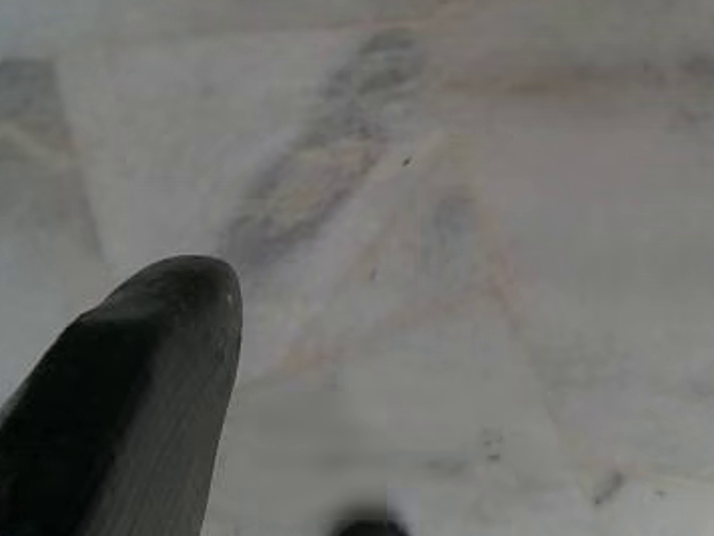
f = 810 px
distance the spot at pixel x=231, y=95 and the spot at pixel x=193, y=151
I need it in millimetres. 63
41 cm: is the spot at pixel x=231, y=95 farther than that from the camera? yes
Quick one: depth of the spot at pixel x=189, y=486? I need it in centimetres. 8.6
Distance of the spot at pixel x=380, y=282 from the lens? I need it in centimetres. 71.2
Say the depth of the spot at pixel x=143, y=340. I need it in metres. 0.073
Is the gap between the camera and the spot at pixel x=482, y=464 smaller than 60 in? yes
